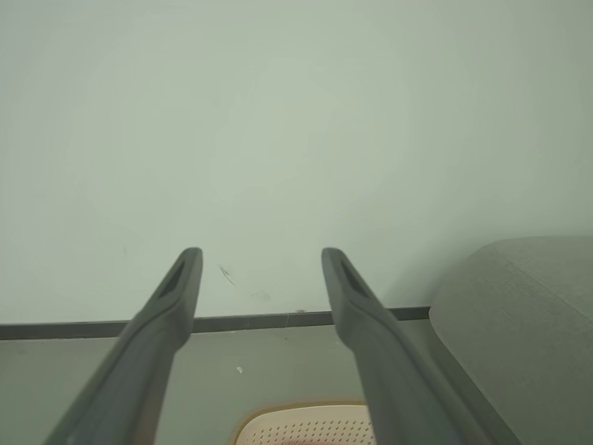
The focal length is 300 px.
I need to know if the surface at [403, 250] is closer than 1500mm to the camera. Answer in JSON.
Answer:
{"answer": true}
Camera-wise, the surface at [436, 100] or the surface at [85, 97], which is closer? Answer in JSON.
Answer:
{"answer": "surface at [85, 97]"}
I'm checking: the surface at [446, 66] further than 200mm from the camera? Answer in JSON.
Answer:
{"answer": true}
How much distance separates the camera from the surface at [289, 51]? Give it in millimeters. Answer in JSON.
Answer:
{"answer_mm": 460}
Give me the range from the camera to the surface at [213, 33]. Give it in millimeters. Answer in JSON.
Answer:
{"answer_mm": 423}
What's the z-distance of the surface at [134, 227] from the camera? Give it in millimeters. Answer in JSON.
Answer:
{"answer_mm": 551}
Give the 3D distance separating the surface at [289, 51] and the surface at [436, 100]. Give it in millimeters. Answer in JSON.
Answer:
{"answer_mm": 280}
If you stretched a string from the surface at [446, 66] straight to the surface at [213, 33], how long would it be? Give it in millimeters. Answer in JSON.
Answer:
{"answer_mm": 392}
